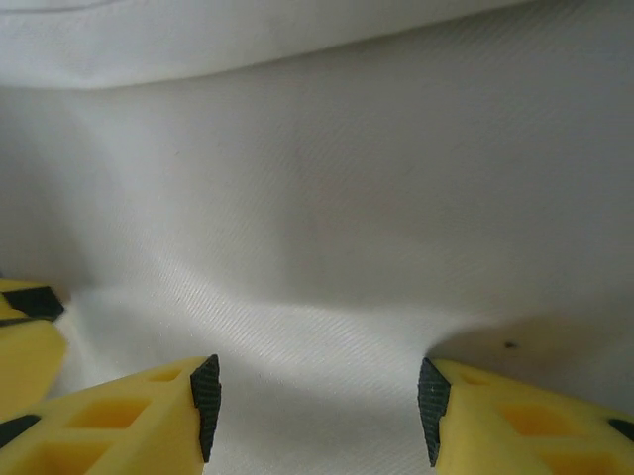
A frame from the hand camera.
Comparing how far the point at (x=604, y=409) and the point at (x=196, y=223) are from the camera, the nearer is the point at (x=604, y=409).
The distance between the lens and the point at (x=391, y=26) is 7.4 cm.
The camera is separated from the point at (x=219, y=241) by 11.0 cm.
From the lens, the point at (x=369, y=265) is about 9.3 cm away.
Along the camera's viewing axis, the point at (x=541, y=294) is 7.8 cm out.
From the lens, the point at (x=403, y=336) is about 9.5 cm away.
In the real scene, the point at (x=196, y=223) and the point at (x=369, y=265) are separated by 5.2 cm, point to point.
